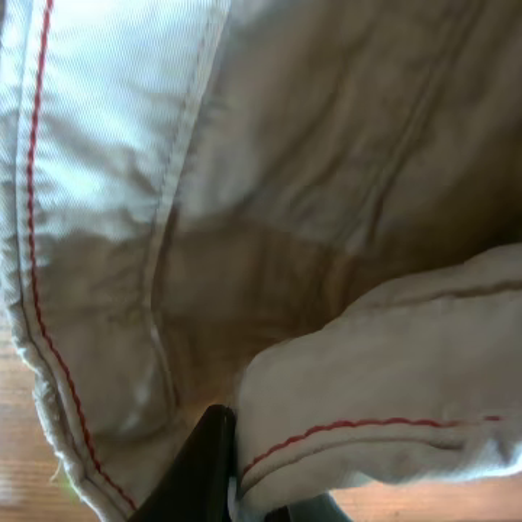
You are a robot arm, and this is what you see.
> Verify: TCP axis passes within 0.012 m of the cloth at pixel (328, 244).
no
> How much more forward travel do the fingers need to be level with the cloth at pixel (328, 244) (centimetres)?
5.6 cm in the pointing direction.
